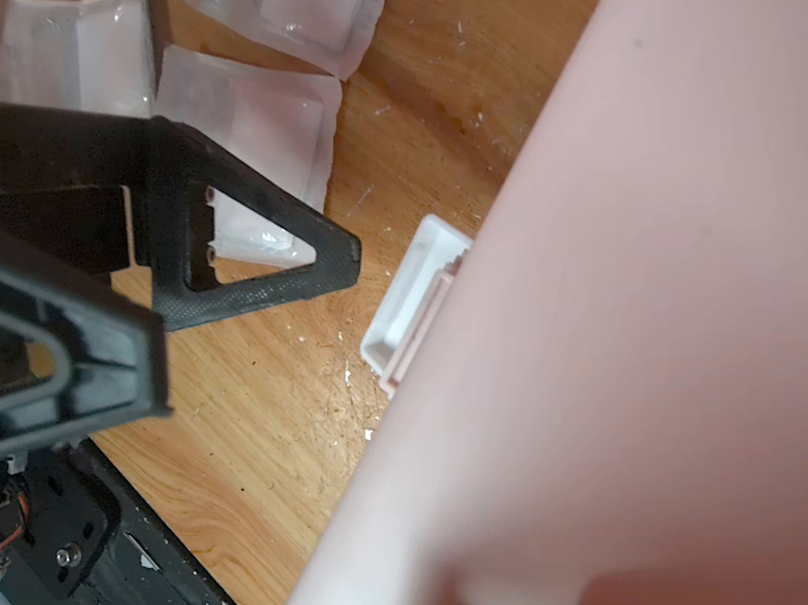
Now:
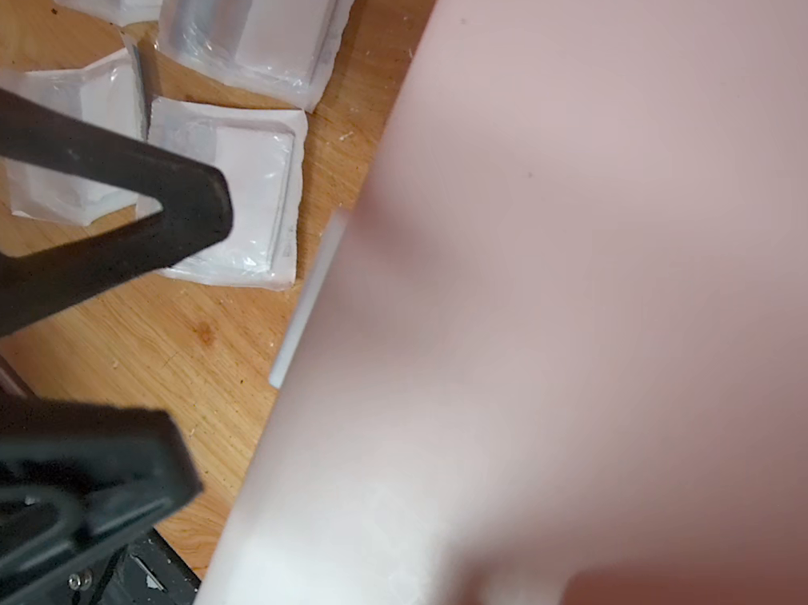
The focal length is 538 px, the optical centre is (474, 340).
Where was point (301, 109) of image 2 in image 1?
[334, 76]
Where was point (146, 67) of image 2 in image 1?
[156, 8]
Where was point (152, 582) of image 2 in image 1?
[146, 561]
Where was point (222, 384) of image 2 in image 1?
[231, 363]
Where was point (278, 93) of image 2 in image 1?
[309, 56]
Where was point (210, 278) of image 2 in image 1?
[223, 250]
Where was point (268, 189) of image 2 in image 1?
[293, 162]
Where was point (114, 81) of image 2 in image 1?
[119, 21]
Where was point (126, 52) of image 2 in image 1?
out of view
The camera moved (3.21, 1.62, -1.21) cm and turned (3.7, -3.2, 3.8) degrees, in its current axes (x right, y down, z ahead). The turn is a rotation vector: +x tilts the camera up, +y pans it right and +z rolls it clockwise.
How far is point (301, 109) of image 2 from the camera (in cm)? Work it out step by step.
In image 1: (334, 76)
Lens distortion: small, but non-square pixels can throw off triangulation
Depth by eye ≈ 29.7 cm
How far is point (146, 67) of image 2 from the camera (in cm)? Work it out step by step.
In image 1: (156, 8)
Lens distortion: small, but non-square pixels can throw off triangulation
Depth by eye ≈ 34.2 cm
